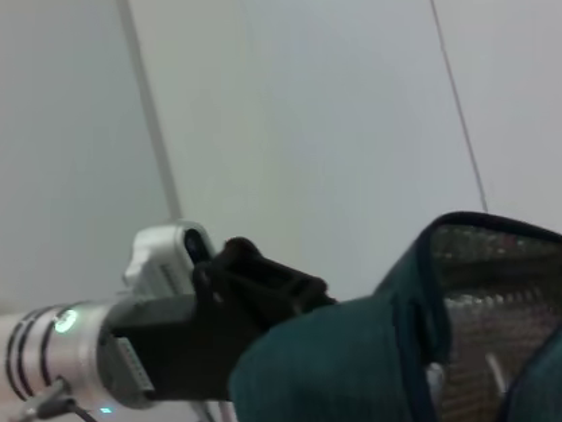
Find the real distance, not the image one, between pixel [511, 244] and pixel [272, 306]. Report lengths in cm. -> 9.2
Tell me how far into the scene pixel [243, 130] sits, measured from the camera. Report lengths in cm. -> 122.0
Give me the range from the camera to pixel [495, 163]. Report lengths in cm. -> 77.9
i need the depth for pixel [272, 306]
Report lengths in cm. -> 31.9
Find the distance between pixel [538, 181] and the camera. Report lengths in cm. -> 73.7
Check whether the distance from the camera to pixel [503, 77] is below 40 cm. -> no
